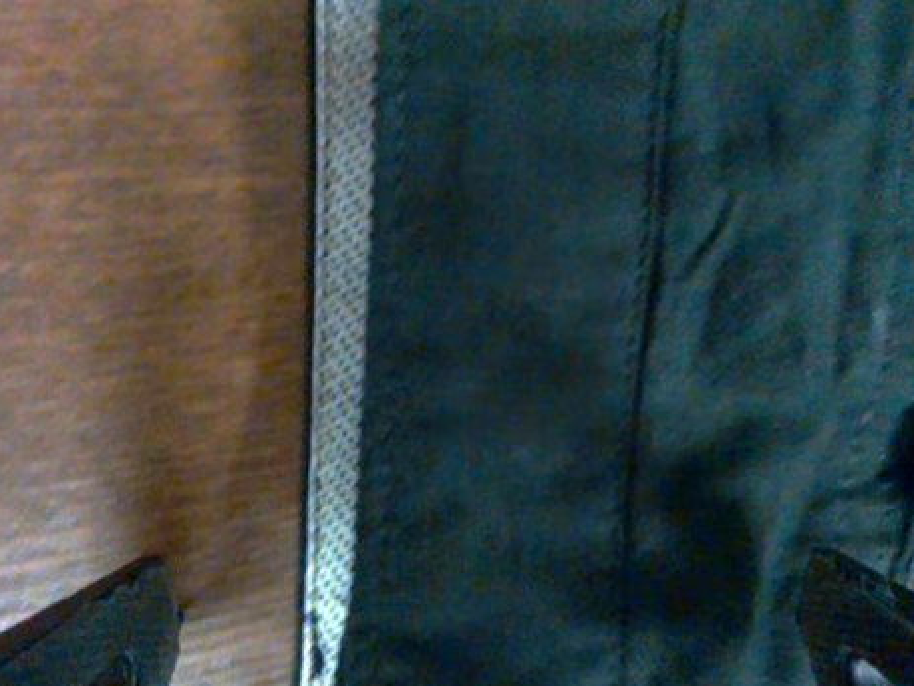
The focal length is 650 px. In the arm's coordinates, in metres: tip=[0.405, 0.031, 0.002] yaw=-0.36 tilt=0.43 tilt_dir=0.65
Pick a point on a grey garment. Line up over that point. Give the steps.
Grey garment: at (732, 205)
Where the gripper would land: (463, 542)
Error right in the image ≈ 0.052 m
Error up in the image ≈ 0.060 m
Image right, in the arm's axes = (cos(yaw), sin(yaw)) = (cos(-0.36), sin(-0.36)) = (0.936, -0.352)
Image up, in the arm's axes = (-sin(yaw), cos(yaw)) = (0.352, 0.936)
Move = error right × image right + error up × image up = 0.052 × (0.936, -0.352) + 0.060 × (0.352, 0.936) = (0.070, 0.038) m
Target = tip + move = (0.405, 0.031) + (0.070, 0.038) = (0.475, 0.069) m
Length of the move = √(0.070² + 0.038²) = 0.080 m
Already lined up (within 0.02 m)? 0.080 ≥ 0.02, so no
